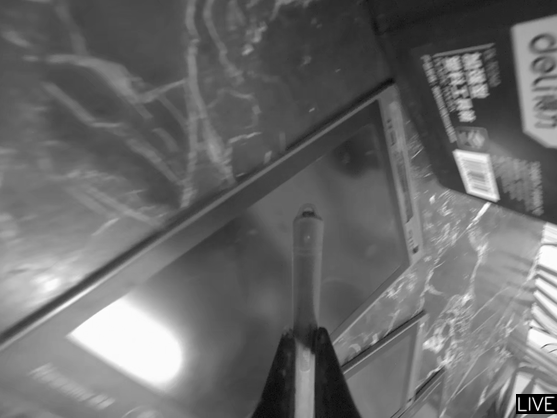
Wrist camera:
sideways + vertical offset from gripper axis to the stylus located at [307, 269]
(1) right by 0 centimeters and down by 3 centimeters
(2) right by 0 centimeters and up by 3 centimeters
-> (2) right by 0 centimeters and up by 3 centimeters
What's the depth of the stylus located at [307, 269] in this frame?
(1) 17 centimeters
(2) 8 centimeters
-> (2) 8 centimeters
